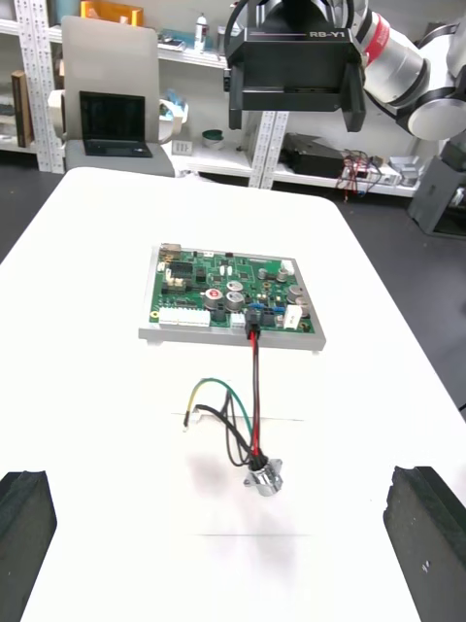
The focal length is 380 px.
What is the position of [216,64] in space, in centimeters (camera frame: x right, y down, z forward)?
(-7.7, -137.7, 211.9)

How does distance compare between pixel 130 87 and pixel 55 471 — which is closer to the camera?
pixel 55 471

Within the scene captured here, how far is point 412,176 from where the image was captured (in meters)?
2.74

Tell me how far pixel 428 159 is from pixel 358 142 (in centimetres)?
53.0

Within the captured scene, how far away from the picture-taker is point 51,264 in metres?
0.68

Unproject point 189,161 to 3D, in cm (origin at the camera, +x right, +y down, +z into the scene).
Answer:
(-26.2, -97.0, 249.2)

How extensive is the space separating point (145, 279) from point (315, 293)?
323 mm

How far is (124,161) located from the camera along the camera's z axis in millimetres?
1634

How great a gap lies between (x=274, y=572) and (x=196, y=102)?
2.72 meters

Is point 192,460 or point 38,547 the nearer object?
point 38,547

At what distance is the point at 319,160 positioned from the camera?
2563mm

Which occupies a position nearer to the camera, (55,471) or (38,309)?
(55,471)

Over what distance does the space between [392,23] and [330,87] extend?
2829 millimetres

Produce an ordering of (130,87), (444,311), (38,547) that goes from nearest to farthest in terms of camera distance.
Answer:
(38,547)
(130,87)
(444,311)

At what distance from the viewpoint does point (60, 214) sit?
81.8cm

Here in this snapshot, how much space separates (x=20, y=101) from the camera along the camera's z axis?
212.6 centimetres

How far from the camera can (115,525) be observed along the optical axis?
370mm

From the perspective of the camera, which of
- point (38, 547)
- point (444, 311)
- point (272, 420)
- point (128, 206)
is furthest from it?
point (444, 311)

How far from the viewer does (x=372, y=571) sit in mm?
377

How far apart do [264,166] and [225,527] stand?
251.9 centimetres

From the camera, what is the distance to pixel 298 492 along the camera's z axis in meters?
0.43

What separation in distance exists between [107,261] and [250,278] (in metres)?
0.35

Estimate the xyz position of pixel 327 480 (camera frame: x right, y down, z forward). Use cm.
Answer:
(11.5, 20.0, 44.4)
